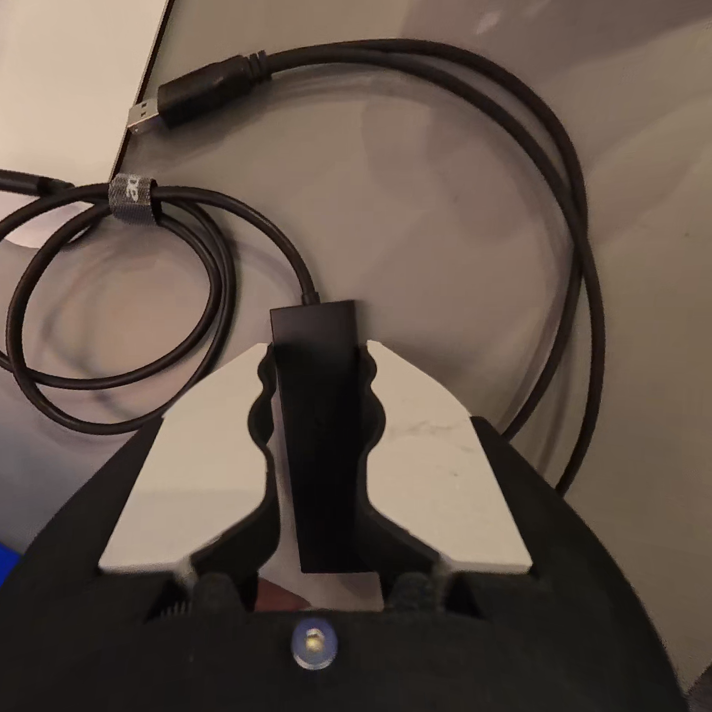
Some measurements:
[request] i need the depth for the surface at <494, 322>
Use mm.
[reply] Close to 146 mm.
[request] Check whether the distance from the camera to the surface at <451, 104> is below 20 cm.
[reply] Yep.
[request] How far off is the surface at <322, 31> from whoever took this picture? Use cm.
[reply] Its depth is about 13.6 cm.
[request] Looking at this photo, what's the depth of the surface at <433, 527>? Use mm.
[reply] The camera is 67 mm from the surface at <433, 527>.
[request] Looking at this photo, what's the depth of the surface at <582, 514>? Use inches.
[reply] I'd say 6.1 in.
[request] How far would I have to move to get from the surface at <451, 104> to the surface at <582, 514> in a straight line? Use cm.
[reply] Just about 15.8 cm.
